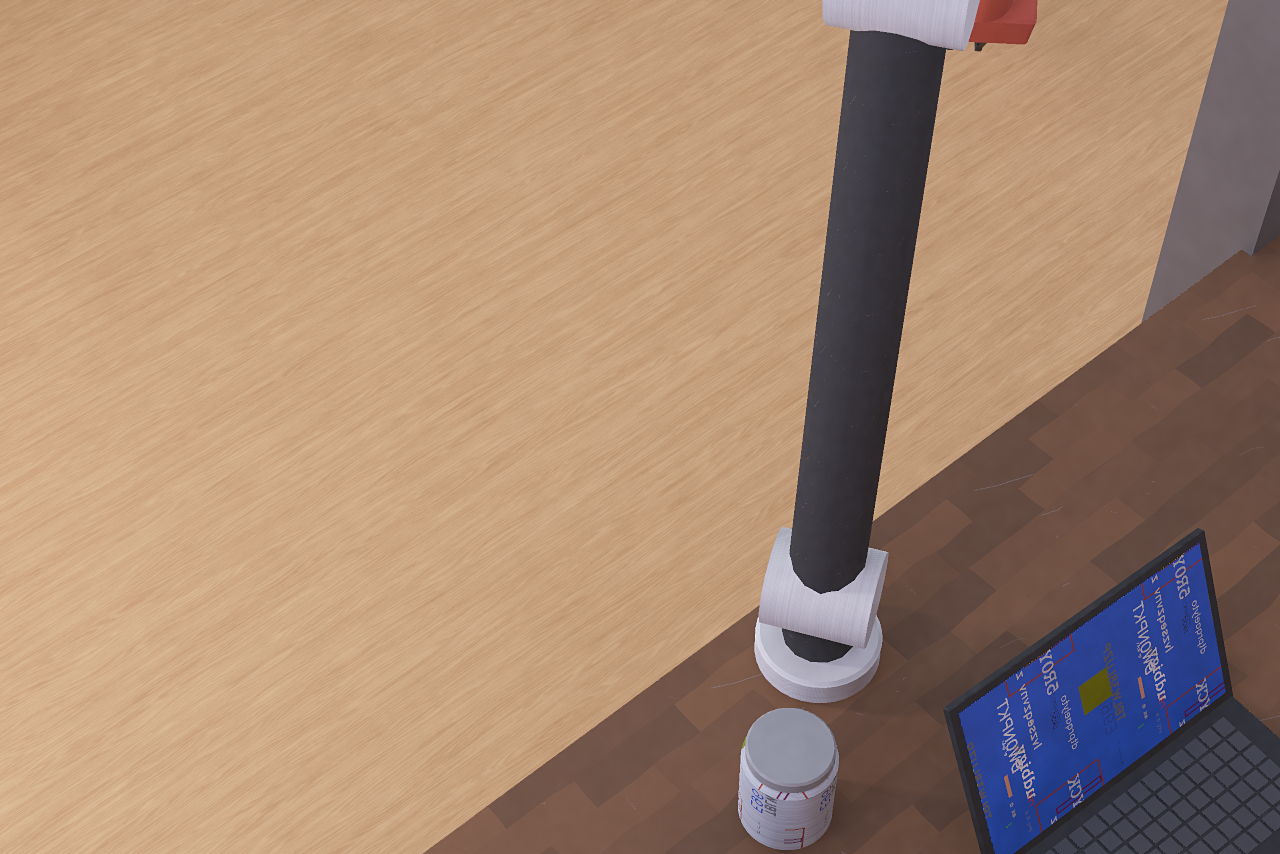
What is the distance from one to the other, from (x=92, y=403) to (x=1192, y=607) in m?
1.893

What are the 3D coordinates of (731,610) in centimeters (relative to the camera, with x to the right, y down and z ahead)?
(13.2, 26.4, 285.3)

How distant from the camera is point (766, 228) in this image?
3351 millimetres

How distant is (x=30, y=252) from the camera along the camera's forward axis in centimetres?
333.2

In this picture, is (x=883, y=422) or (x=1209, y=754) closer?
(x=883, y=422)

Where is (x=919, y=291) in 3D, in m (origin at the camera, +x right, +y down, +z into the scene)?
(0.459, -0.222, 3.254)

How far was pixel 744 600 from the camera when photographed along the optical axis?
9.395ft

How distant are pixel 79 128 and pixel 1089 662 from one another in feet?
7.774

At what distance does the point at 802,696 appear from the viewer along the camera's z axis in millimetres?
1899

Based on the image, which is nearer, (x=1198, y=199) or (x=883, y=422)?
(x=883, y=422)

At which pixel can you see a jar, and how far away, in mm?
(787,779), 1723 mm

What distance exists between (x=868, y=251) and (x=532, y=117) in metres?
2.069

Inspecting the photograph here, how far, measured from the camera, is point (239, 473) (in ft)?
9.919

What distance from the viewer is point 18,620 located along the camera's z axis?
9.363 ft

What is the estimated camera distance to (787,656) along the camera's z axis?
74.85 inches

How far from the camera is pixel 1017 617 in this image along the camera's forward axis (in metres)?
1.969

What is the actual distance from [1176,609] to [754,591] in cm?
111.1

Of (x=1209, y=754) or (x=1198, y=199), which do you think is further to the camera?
(x=1198, y=199)
